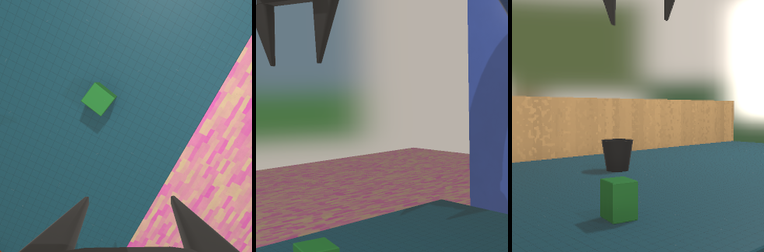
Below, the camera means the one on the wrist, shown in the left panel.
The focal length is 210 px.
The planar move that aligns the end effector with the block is 0.05 m to the left and 0.06 m up.
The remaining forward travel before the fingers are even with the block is 0.20 m.
